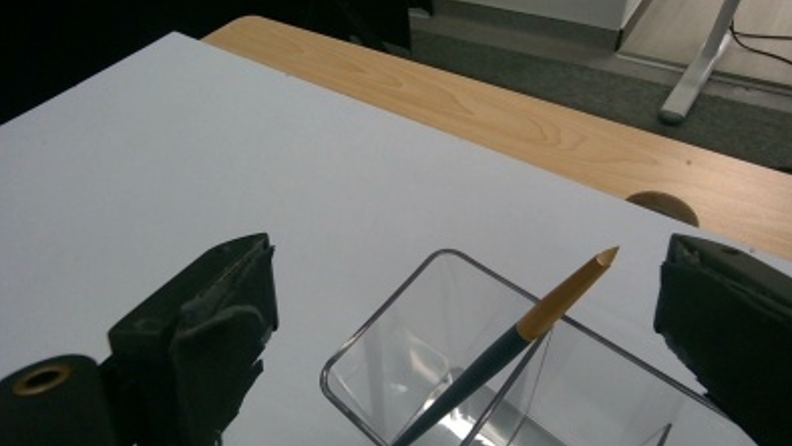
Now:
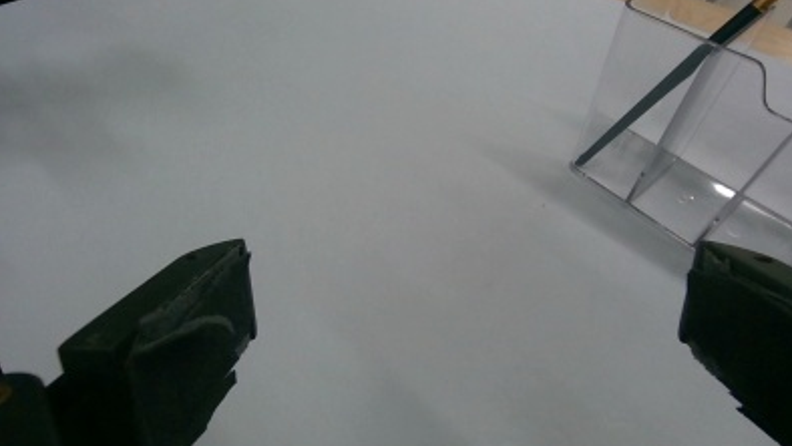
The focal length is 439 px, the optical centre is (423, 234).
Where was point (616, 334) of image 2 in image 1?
out of view
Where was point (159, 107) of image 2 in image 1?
out of view
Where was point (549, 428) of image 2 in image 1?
out of view
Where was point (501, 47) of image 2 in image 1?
[323, 242]
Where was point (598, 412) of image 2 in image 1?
out of view
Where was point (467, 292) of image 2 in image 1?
out of view
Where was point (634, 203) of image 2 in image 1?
out of view
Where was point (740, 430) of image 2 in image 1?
out of view
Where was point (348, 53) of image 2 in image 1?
[139, 282]
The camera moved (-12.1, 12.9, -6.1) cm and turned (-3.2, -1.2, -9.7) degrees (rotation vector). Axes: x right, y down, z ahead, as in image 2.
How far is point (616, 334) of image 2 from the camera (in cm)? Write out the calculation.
Match in image 1: out of view, so can't triangulate
Depth by eye ≈ 20.8 cm
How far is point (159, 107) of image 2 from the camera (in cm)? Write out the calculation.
Match in image 1: out of view, so can't triangulate
Depth by eye ≈ 31.3 cm
